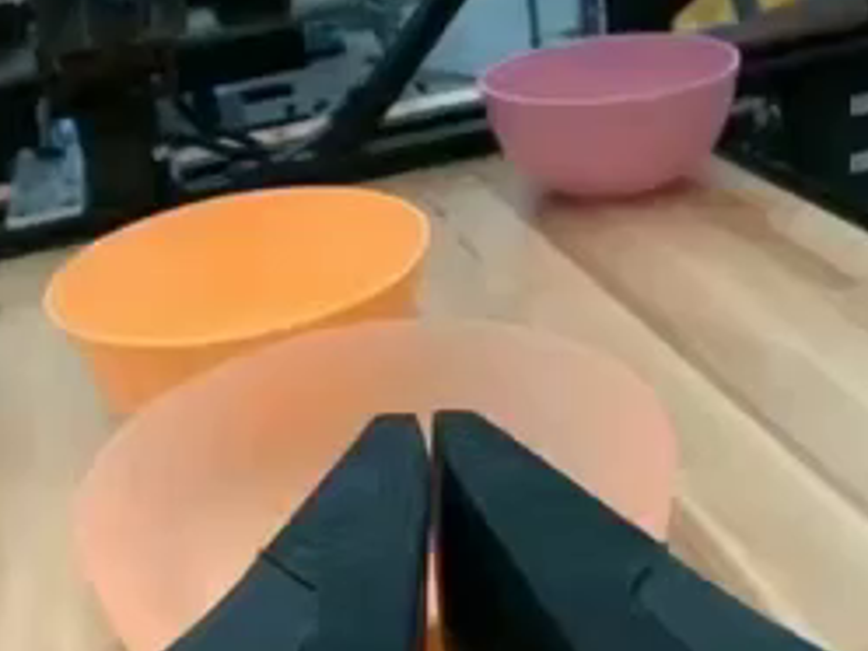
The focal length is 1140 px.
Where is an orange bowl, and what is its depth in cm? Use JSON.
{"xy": [253, 271], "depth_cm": 55.9}
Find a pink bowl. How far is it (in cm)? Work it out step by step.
Location: (642, 138)
Opposite edges: (494, 131), (733, 101)
Size in the image = √((733 − 494)² + (131 − 101)²) = 241 px
Actual size ≈ 13.4 cm
Depth = focal length × actual size / size in the image = 1140 × 13.4 / 241 = 63.4 cm
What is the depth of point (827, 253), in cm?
55.5
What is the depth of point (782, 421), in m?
0.431
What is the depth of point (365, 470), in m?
0.089
